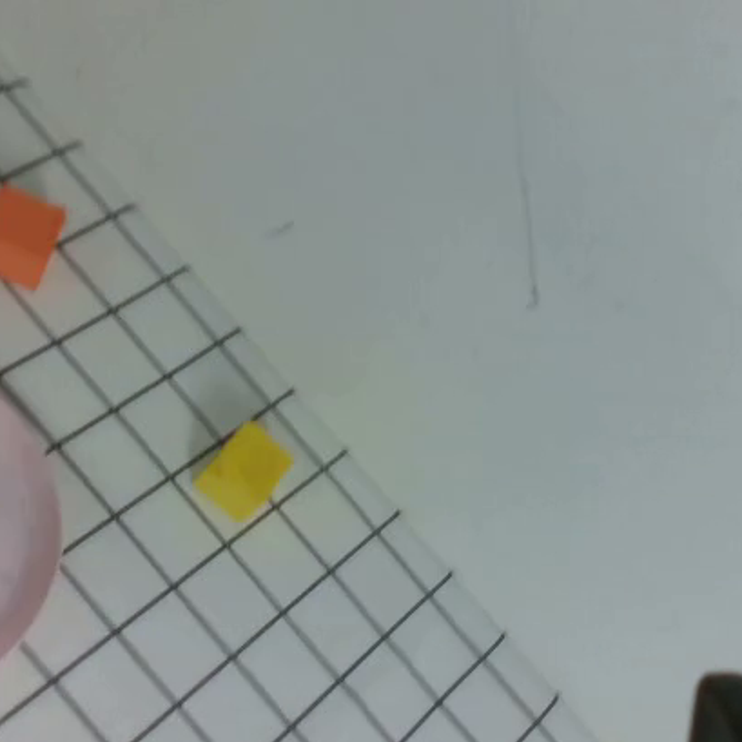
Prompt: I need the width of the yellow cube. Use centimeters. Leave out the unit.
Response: 4.9

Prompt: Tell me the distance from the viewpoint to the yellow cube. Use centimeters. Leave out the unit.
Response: 60.2

